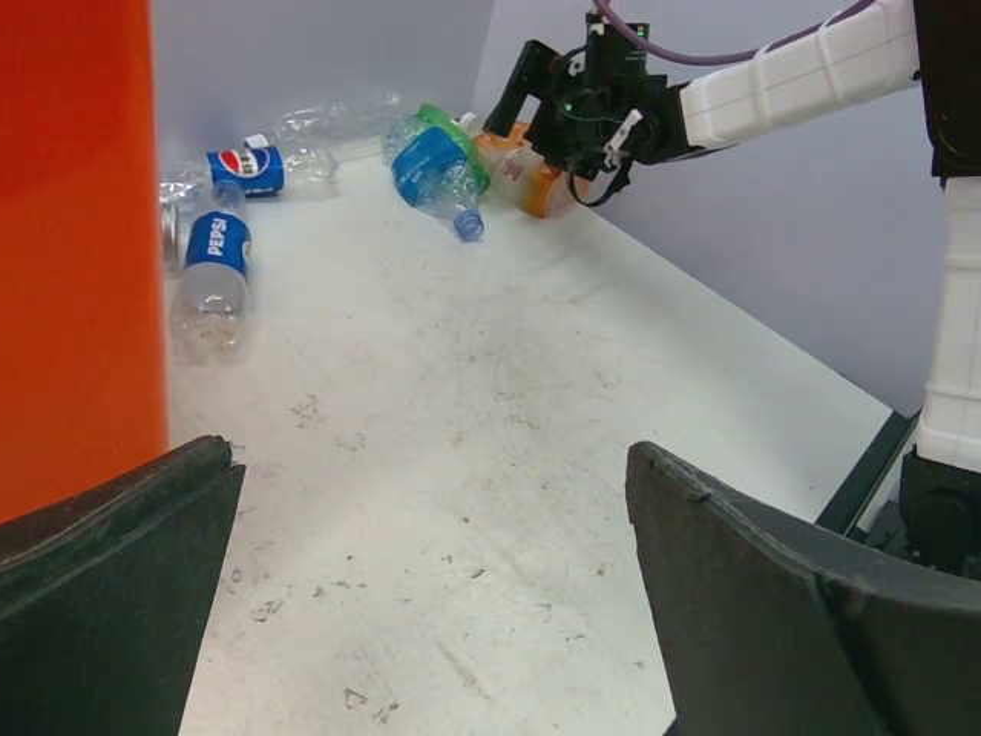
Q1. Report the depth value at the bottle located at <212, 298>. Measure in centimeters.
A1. 56.2 centimeters

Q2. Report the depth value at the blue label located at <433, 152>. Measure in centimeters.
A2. 79.5 centimeters

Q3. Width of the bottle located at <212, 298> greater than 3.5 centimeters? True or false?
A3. true

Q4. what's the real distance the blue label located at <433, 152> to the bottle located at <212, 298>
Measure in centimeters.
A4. 35.8 centimeters

